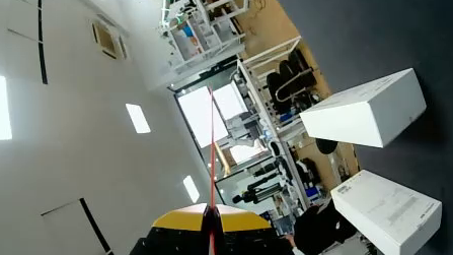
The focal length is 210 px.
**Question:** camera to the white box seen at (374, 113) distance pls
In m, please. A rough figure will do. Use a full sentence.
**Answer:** The white box seen at (374, 113) is at a depth of 0.19 meters.

